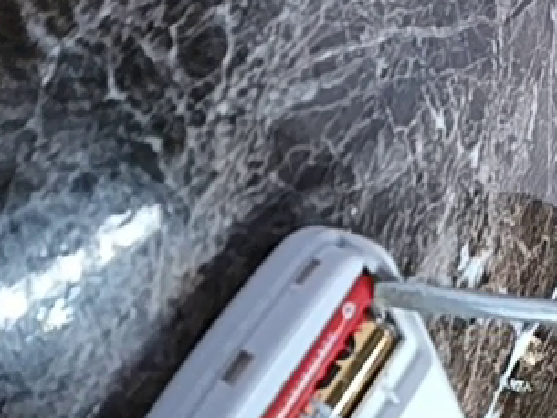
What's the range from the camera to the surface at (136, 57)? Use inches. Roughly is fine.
roughly 3 in
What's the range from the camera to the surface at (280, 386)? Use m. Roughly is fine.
roughly 0.08 m
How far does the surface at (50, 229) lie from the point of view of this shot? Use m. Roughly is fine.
roughly 0.06 m
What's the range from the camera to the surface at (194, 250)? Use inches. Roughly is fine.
roughly 3 in
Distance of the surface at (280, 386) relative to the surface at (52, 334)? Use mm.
roughly 30 mm
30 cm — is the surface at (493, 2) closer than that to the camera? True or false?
true
